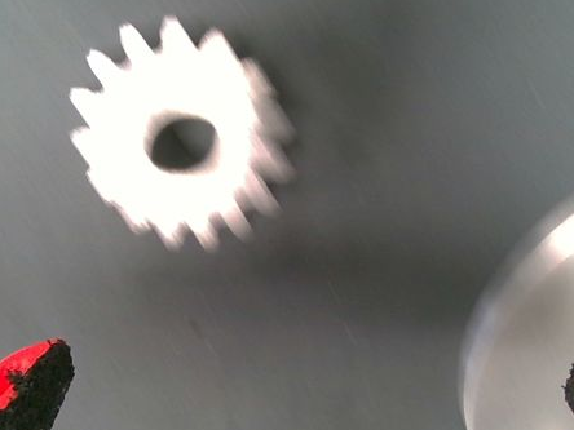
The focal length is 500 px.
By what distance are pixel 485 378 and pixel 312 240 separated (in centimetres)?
6.6

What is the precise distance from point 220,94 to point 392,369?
0.094m

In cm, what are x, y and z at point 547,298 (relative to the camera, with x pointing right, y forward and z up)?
(7.1, 13.6, -2.3)

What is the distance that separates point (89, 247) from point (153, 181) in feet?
0.100

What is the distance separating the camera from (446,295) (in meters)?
0.140

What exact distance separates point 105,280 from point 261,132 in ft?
0.202

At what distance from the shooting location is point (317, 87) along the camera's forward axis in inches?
4.71

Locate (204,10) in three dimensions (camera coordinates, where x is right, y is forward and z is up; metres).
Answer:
(-0.018, 0.114, 0.045)

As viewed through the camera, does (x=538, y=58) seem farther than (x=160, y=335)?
No

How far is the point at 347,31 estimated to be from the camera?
11.6cm

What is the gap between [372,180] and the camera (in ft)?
0.420

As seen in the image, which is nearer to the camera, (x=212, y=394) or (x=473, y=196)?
(x=473, y=196)

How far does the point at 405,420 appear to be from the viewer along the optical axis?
0.155 m

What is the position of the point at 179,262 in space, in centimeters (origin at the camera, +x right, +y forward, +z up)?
(-2.9, 13.6, -1.3)

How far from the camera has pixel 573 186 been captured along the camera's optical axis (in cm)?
12.9

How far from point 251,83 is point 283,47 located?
0.011 metres

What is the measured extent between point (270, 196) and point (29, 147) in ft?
0.202

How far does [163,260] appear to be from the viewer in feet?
0.445

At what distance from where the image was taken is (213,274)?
13.7 cm

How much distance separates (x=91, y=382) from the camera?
0.151 metres

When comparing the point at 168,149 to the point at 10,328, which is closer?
the point at 168,149
